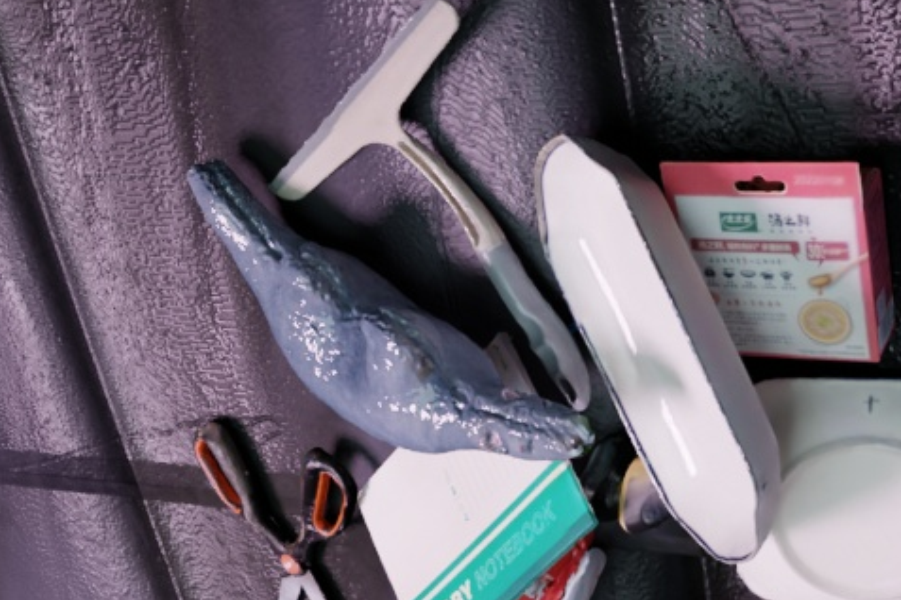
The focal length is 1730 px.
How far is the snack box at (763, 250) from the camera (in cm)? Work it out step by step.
Edges: (663, 188), (881, 188)
Actual size ~ 12.2 cm
Size in the image = 881 - 663 = 218 px
Distance = focal length * actual size / size in the image = 1730 * 12.2 / 218 = 96.8 cm
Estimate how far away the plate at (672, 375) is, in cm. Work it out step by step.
Edges: (557, 136), (753, 556)
Actual size ~ 26.8 cm
Size in the image = sqrt((753 - 557)**2 + (556 - 136)**2) = 463 px
Distance = focal length * actual size / size in the image = 1730 * 26.8 / 463 = 100.1 cm
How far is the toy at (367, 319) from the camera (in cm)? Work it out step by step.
Edges: (189, 176), (584, 454)
Actual size ~ 31.4 cm
Size in the image = sqrt((584 - 189)**2 + (454 - 176)**2) = 483 px
Distance = focal length * actual size / size in the image = 1730 * 31.4 / 483 = 112.5 cm
